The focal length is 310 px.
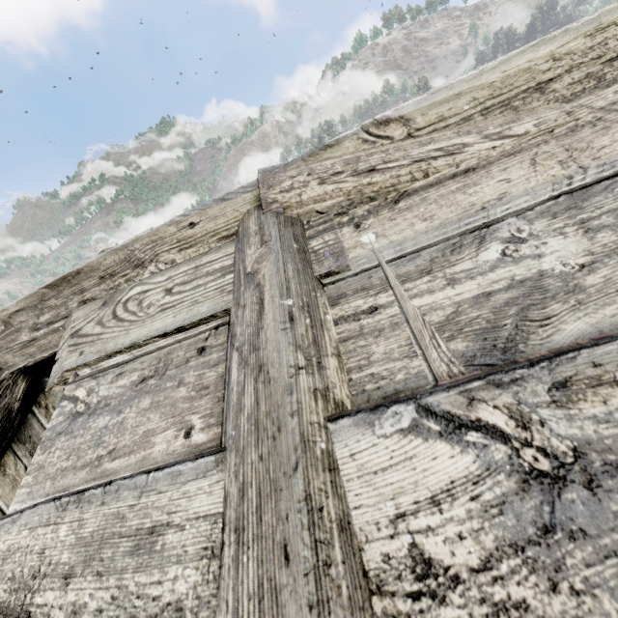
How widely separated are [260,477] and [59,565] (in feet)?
2.34

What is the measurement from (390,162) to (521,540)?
4.48 ft

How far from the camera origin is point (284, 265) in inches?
49.0

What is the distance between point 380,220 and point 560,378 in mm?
901

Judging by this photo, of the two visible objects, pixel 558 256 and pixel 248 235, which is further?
pixel 248 235

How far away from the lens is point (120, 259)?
5.99 feet

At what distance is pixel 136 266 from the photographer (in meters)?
1.83

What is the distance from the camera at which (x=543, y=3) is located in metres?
51.6

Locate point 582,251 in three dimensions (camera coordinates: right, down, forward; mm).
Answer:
(787, -165, 888)

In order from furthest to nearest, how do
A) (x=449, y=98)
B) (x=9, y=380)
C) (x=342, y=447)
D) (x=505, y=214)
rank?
1. (x=9, y=380)
2. (x=449, y=98)
3. (x=505, y=214)
4. (x=342, y=447)

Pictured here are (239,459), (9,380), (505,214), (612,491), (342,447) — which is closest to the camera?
(612,491)

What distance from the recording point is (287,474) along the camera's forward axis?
70 cm

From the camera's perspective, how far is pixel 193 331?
138 cm

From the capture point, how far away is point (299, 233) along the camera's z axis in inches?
56.2

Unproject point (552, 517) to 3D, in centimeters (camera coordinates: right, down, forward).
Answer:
(42, 36, 53)

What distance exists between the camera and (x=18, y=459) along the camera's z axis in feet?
7.13

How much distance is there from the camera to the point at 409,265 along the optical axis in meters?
1.12

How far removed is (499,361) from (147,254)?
1.80 meters

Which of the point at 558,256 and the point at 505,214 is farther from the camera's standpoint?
the point at 505,214

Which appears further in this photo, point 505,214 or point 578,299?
point 505,214

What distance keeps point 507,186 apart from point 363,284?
66 centimetres

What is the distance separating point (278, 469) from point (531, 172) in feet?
4.41

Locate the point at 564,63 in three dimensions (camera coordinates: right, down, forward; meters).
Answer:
(1.09, -1.05, 1.32)
